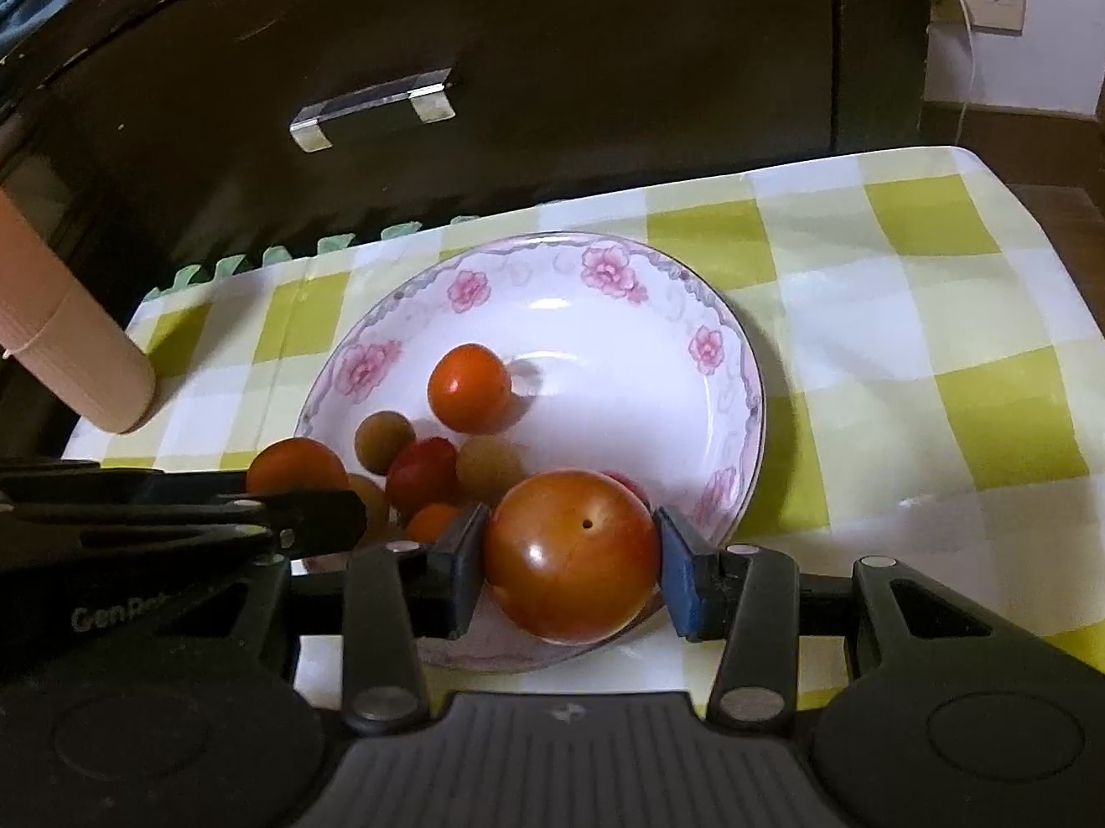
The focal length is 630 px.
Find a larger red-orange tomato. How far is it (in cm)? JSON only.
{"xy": [573, 545], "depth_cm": 12.0}
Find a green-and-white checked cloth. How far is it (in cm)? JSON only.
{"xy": [955, 425], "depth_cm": 20.4}
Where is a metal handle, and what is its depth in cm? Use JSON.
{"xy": [419, 99], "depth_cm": 26.9}
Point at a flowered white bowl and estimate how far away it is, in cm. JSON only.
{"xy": [634, 368], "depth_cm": 25.0}
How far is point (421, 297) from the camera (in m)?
0.275
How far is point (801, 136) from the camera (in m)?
0.284
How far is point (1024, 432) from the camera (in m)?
0.190
